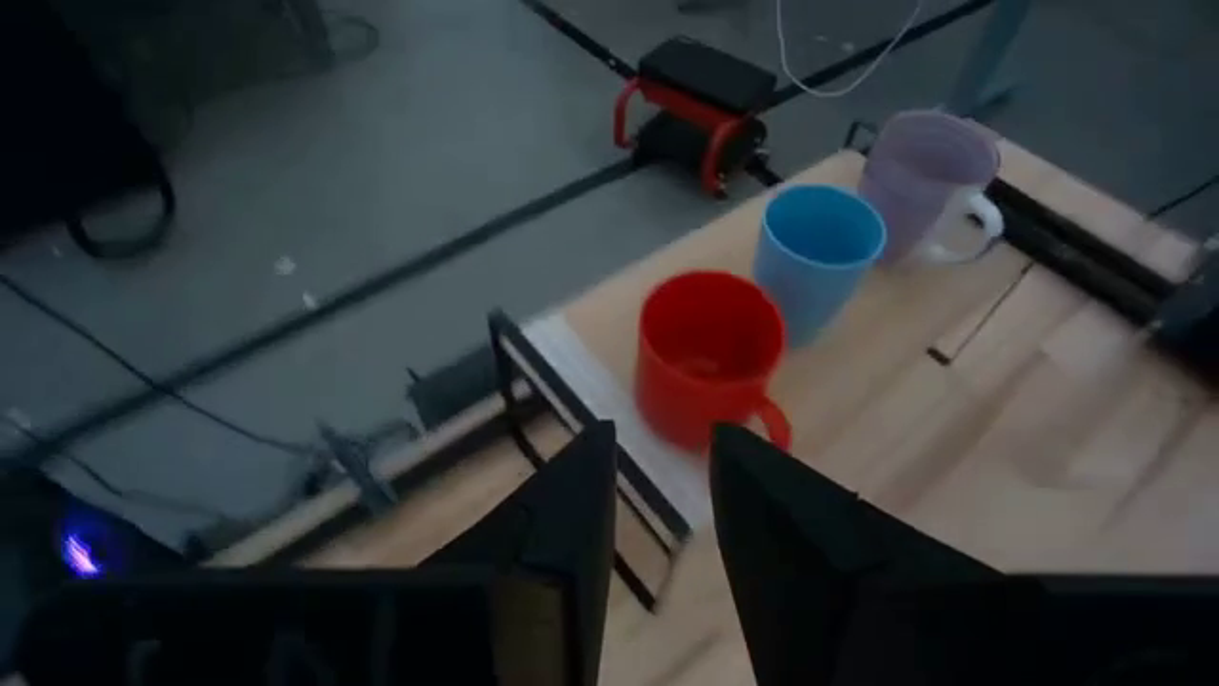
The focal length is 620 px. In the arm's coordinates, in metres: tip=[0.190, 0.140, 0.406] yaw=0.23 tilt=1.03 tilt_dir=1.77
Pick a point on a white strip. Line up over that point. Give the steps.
White strip: pixel (675, 467)
Where the gripper would land: below the image
Offset right in the image ≈ 0.040 m
Offset up in the image ≈ 0.136 m
Image right, in the arm's axes = (cos(yaw), sin(yaw)) = (cos(0.23), sin(0.23)) = (0.974, 0.228)
Image up, in the arm's axes = (-sin(yaw), cos(yaw)) = (-0.228, 0.974)
Move = offset right · image right + offset up · image up = 0.040 · (0.974, 0.228) + 0.136 · (-0.228, 0.974) = (0.008, 0.142) m
Target = tip + move = (0.190, 0.140) + (0.008, 0.142) = (0.198, 0.282) m
Length of the move = √(0.008² + 0.142²) = 0.142 m
Lined up to begin with (within 0.02 m)? 0.142 ≥ 0.02, so no
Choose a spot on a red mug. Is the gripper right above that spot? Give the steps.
Red mug: pixel (709, 317)
Where the gripper would land: below the image
Offset right in the image ≈ 0.059 m
Offset up in the image ≈ 0.209 m
Image right, in the arm's axes = (cos(yaw), sin(yaw)) = (cos(0.23), sin(0.23)) = (0.974, 0.228)
Image up, in the arm's axes = (-sin(yaw), cos(yaw)) = (-0.228, 0.974)
Move = offset right · image right + offset up · image up = 0.059 · (0.974, 0.228) + 0.209 · (-0.228, 0.974) = (0.010, 0.217) m
Target = tip + move = (0.190, 0.140) + (0.010, 0.217) = (0.200, 0.357) m
Length of the move = √(0.010² + 0.217²) = 0.217 m
Lined up (within 0.02 m)? 0.217 ≥ 0.02, so no
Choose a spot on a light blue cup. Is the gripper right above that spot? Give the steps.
Light blue cup: pixel (823, 227)
Where the gripper would land: below the image
Offset right in the image ≈ 0.145 m
Offset up in the image ≈ 0.283 m
Image right, in the arm's axes = (cos(yaw), sin(yaw)) = (cos(0.23), sin(0.23)) = (0.974, 0.228)
Image up, in the arm's axes = (-sin(yaw), cos(yaw)) = (-0.228, 0.974)
Move = offset right · image right + offset up · image up = 0.145 · (0.974, 0.228) + 0.283 · (-0.228, 0.974) = (0.077, 0.309) m
Target = tip + move = (0.190, 0.140) + (0.077, 0.309) = (0.267, 0.449) m
Length of the move = √(0.077² + 0.309²) = 0.318 m
Lined up (within 0.02 m)? 0.318 ≥ 0.02, so no
